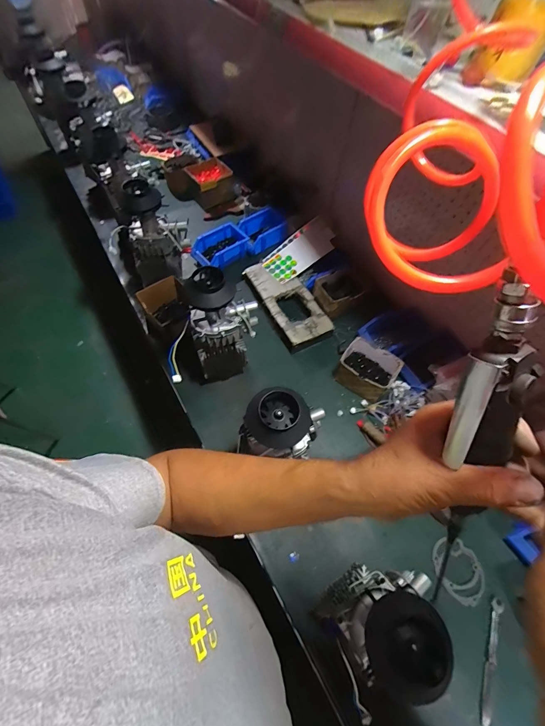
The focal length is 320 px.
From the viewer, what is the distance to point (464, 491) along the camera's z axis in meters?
0.221

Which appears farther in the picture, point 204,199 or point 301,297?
point 204,199

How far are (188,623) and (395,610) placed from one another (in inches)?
12.54

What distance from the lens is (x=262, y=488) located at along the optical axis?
0.314m

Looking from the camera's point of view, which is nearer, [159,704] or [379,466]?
[159,704]

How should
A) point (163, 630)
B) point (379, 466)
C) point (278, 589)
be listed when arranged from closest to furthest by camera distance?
point (163, 630)
point (379, 466)
point (278, 589)

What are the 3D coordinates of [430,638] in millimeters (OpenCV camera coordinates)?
(191, 333, 389)

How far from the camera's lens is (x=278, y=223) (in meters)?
1.203

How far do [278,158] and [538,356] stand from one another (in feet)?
3.666

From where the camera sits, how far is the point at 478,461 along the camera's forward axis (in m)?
0.226

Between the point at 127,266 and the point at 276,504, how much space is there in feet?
3.603

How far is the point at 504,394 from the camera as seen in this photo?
0.200 m

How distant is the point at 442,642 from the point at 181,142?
1855mm

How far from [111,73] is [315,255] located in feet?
5.628

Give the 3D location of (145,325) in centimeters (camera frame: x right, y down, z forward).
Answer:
(-39.9, -11.9, 101.4)

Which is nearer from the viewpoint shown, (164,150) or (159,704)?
(159,704)

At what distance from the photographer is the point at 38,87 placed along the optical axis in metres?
1.541

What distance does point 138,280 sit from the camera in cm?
108.5

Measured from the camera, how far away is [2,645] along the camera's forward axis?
0.476 feet

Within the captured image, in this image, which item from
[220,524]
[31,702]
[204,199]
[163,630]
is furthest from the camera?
[204,199]

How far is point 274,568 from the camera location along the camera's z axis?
27.53 inches

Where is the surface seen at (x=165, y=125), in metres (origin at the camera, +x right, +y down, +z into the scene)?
(-0.591, -1.312, 1.778)

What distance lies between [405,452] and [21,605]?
0.830ft
